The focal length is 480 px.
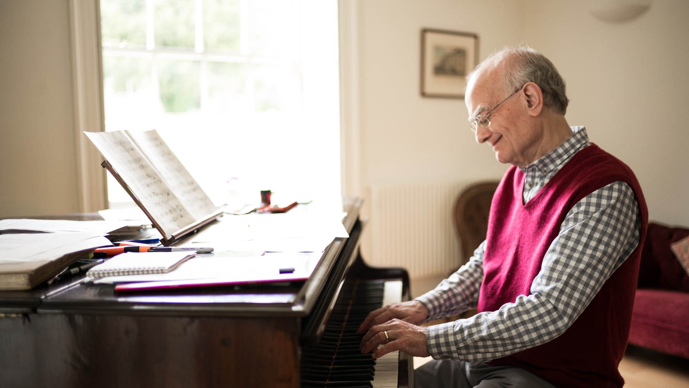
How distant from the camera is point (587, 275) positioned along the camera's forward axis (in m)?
1.07

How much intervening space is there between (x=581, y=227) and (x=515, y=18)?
3462 millimetres

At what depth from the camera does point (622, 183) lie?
113 centimetres

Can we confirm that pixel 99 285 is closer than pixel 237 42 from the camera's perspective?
Yes

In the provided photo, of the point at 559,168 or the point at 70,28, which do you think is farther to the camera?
the point at 70,28

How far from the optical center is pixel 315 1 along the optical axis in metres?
3.25

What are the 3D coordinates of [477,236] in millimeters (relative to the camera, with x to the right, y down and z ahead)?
(1019, 328, 3641)

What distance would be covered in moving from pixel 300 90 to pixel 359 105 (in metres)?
0.43

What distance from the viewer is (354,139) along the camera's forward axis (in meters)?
3.33

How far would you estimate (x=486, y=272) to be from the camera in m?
1.46

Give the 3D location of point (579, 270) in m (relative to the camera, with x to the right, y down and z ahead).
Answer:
(0.53, 0.17, 1.07)

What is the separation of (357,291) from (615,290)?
86 centimetres

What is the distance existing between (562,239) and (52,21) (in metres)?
2.66

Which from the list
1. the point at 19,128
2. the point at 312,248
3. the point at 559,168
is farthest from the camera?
the point at 19,128

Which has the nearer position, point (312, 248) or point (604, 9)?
point (312, 248)

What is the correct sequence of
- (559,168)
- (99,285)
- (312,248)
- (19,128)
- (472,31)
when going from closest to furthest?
(99,285), (312,248), (559,168), (19,128), (472,31)

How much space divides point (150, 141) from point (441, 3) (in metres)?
2.90

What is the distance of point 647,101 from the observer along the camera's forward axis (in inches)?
127

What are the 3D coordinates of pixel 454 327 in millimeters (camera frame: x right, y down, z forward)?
(258, 314, 1119)

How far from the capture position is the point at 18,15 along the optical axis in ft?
8.01

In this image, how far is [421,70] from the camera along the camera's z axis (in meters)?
3.56

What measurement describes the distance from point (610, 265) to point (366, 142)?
2.43 meters

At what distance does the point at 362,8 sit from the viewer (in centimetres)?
332
